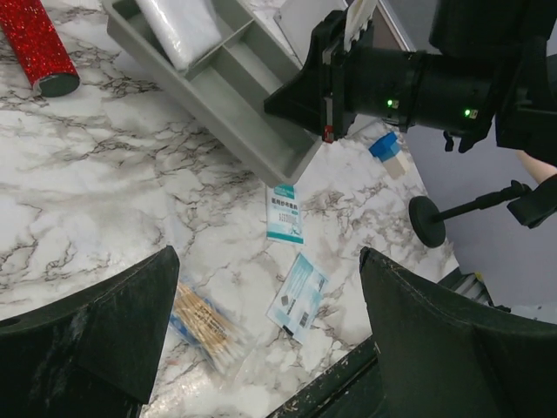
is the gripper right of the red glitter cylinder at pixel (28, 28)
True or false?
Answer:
true
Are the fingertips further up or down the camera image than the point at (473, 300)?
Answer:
up
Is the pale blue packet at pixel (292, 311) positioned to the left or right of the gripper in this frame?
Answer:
right
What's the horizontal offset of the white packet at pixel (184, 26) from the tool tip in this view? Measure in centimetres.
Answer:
left by 8.0 cm
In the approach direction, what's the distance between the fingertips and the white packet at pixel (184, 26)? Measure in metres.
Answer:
0.242 m
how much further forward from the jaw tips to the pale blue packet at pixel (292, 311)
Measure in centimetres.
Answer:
8.9 cm
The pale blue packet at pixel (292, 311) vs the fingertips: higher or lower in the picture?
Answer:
lower
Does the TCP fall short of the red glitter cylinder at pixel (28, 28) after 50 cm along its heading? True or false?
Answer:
false
